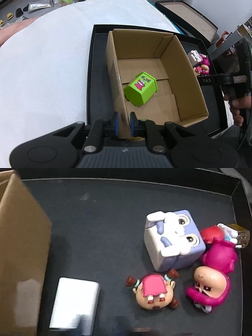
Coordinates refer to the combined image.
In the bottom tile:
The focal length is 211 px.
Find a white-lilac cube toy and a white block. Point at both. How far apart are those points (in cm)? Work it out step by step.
White-lilac cube toy: pixel (174, 238), depth ≈ 17.2 cm
White block: pixel (75, 306), depth ≈ 18.0 cm
Gap across the image ≈ 10.2 cm
Depth gap = 18.0 - 17.2 = 0.8 cm
Straight-line distance = √(gap across the image² + depth gap²) = √(10.2² + 0.8²) = 10.2 cm
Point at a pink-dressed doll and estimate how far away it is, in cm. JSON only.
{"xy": [155, 291], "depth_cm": 15.6}
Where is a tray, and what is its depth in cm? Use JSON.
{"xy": [247, 280], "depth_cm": 17.9}
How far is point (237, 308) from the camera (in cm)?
18.1
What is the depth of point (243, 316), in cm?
17.6
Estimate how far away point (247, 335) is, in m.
0.162
